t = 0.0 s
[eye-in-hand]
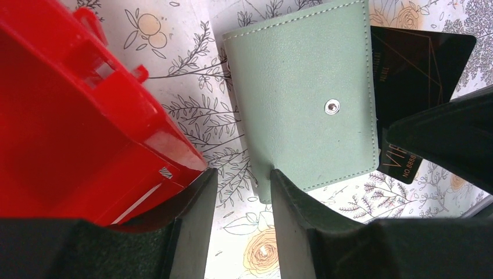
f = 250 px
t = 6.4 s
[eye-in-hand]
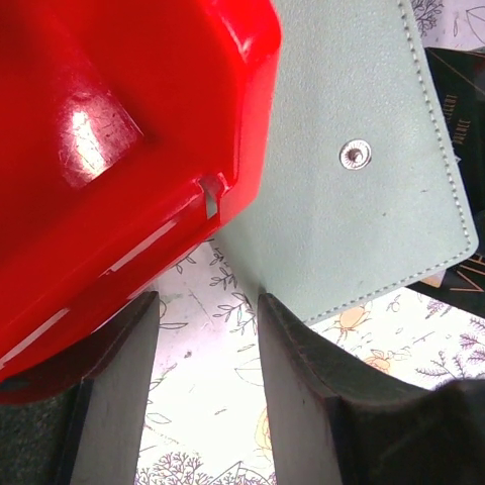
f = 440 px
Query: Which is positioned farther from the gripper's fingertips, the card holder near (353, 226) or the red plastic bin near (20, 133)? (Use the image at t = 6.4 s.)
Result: The red plastic bin
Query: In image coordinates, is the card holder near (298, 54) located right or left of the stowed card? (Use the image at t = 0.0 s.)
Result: Left
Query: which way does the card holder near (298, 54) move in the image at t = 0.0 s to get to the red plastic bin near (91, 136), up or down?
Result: Down
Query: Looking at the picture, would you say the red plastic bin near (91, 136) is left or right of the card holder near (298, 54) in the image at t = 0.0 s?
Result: Left
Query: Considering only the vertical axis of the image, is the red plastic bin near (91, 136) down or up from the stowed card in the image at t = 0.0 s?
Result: Down
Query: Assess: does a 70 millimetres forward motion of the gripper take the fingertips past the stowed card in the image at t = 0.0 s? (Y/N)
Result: Y
